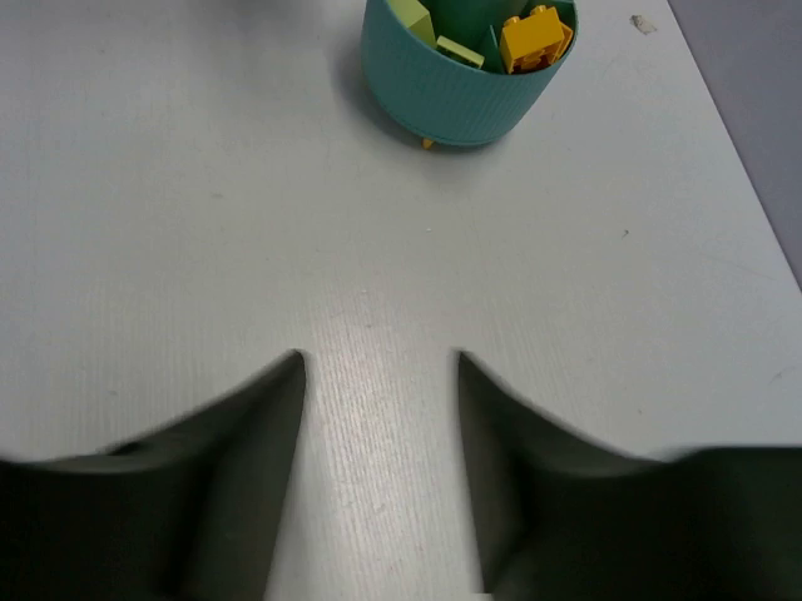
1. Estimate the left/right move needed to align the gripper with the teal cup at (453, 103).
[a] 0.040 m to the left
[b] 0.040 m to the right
[b]
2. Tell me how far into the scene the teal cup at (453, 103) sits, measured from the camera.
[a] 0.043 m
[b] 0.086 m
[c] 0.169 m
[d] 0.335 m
[d]
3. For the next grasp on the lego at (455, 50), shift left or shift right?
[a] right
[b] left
[a]
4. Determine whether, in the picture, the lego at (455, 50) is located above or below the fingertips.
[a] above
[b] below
[a]
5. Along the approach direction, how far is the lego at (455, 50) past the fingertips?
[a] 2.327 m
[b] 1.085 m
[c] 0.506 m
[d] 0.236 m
[d]
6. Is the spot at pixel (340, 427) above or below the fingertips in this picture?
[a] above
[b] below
[b]
